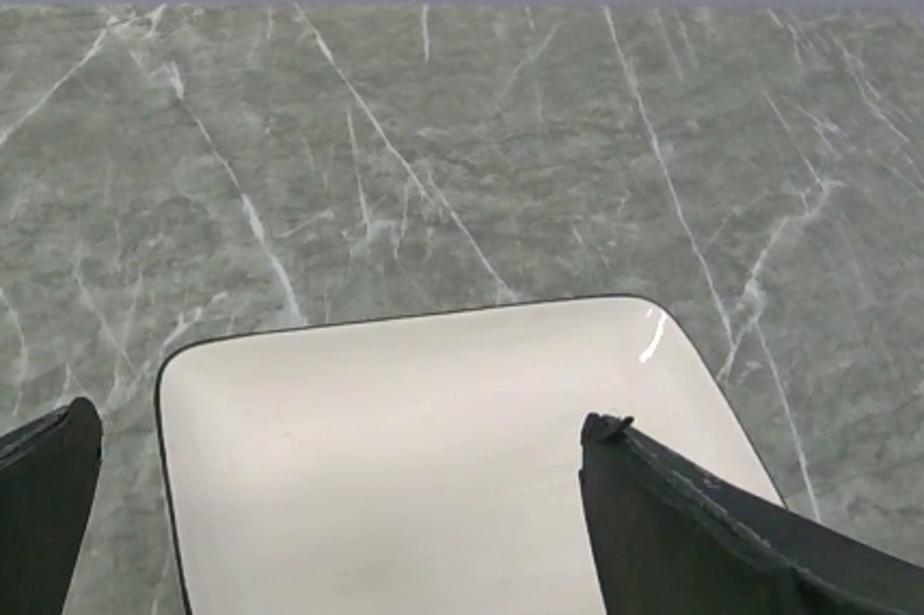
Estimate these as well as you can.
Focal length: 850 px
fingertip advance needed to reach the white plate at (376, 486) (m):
0.088
